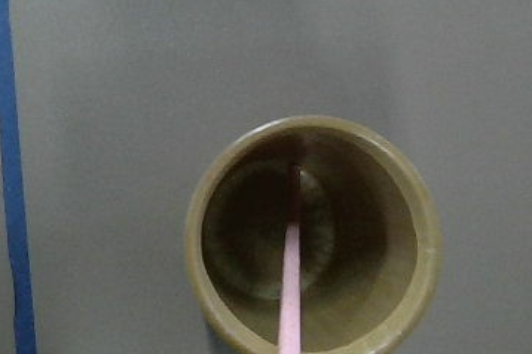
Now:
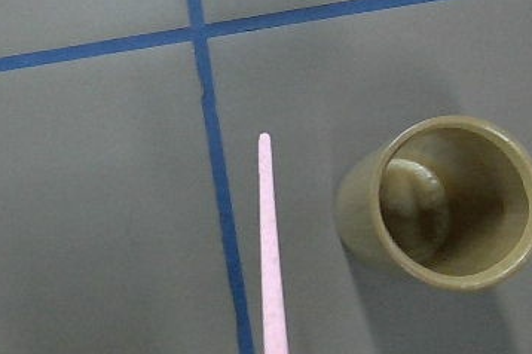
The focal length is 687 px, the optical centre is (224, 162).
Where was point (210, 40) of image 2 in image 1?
out of view
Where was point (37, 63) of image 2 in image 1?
out of view
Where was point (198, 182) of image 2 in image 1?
out of view
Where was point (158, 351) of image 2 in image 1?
out of view
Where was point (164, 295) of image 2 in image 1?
out of view
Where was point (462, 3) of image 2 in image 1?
out of view
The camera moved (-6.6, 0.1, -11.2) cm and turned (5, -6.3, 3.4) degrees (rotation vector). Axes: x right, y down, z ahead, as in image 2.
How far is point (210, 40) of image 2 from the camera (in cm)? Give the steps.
Same point in image 1: out of view, so can't triangulate
Depth by eye ≈ 47.7 cm
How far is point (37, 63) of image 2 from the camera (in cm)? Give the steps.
Same point in image 1: out of view, so can't triangulate
Depth by eye ≈ 48.3 cm
